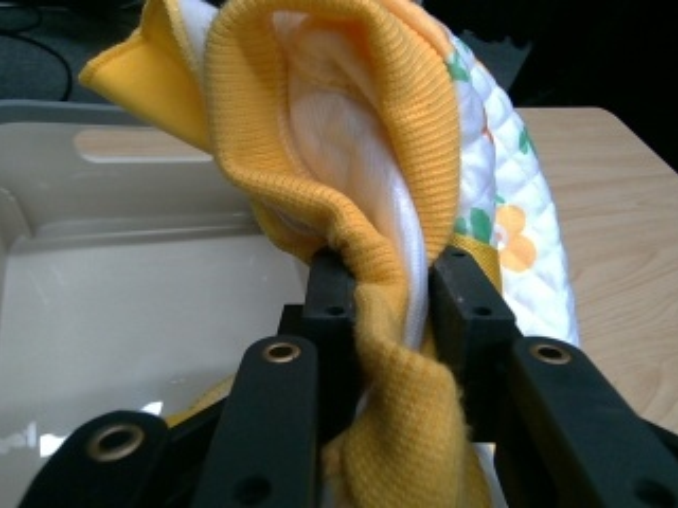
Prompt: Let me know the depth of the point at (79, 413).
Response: 23.6 centimeters.

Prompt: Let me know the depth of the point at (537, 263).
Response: 12.4 centimeters.

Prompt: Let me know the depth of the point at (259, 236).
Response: 33.3 centimeters.

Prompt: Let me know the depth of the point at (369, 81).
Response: 9.4 centimeters.

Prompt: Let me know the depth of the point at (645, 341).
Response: 37.2 centimeters.

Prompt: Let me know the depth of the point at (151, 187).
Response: 29.6 centimeters.

